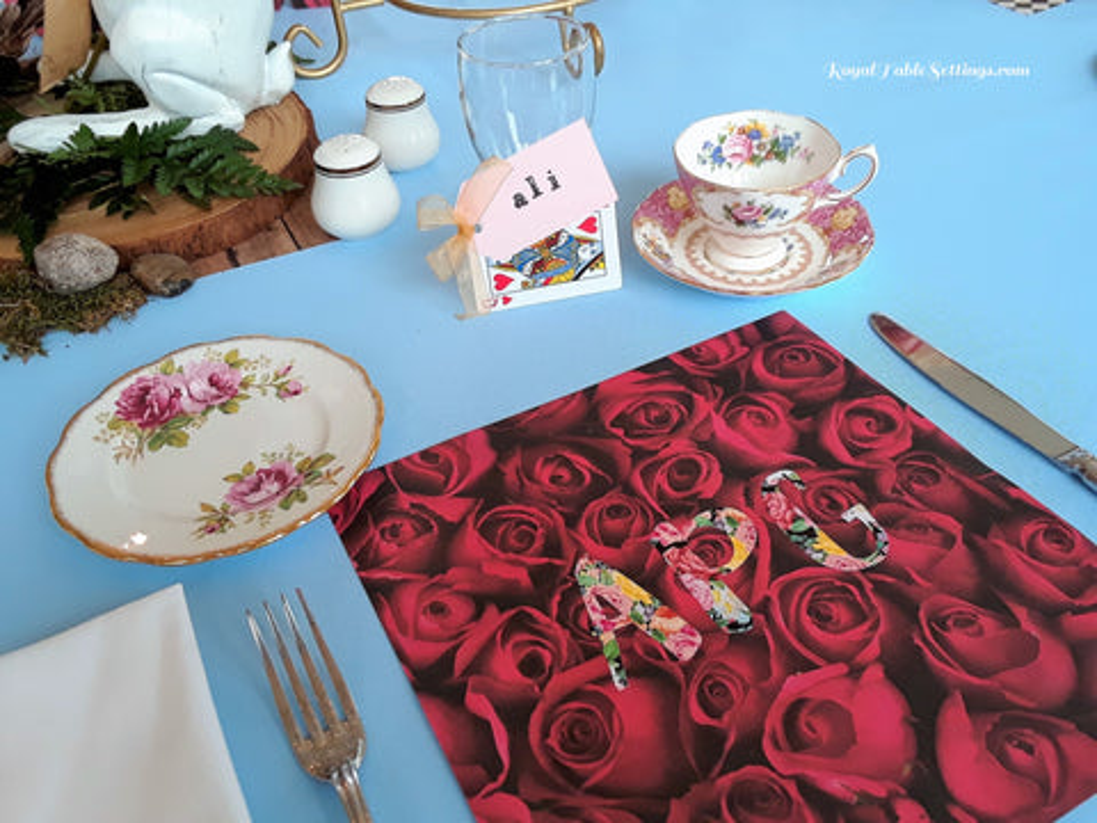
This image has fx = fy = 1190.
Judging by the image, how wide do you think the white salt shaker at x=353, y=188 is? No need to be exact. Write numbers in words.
Five centimetres
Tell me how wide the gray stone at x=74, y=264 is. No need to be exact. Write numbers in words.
Five centimetres
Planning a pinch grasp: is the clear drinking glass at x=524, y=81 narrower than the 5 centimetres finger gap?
No
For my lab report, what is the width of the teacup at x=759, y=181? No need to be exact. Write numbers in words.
Eleven centimetres
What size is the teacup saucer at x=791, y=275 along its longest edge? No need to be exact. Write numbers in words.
Fourteen centimetres
